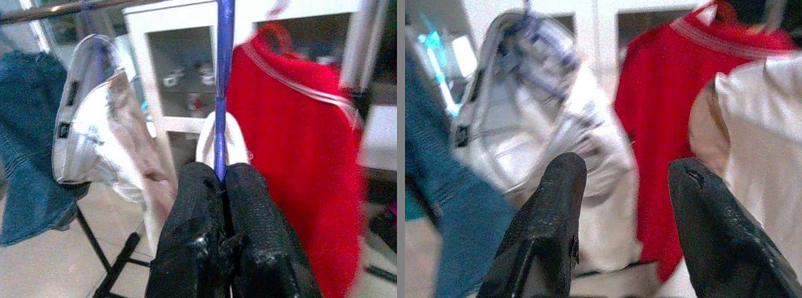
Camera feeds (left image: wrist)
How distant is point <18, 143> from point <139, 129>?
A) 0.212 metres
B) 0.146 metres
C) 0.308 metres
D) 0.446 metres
A
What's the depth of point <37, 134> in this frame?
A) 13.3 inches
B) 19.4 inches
B
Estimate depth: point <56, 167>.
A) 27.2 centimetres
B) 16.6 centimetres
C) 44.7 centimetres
C
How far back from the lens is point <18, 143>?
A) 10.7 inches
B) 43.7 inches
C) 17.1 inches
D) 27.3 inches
C
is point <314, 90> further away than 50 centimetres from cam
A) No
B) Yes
A
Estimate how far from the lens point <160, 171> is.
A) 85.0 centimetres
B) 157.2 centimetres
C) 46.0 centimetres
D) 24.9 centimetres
C
